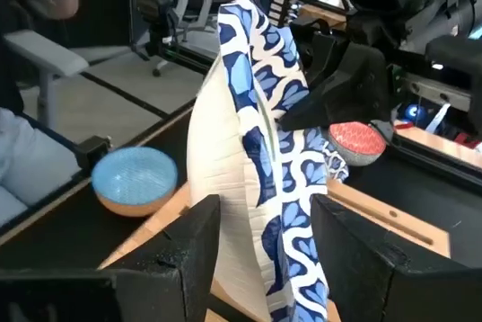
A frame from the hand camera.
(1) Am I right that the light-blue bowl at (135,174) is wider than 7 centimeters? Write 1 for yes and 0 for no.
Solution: 1
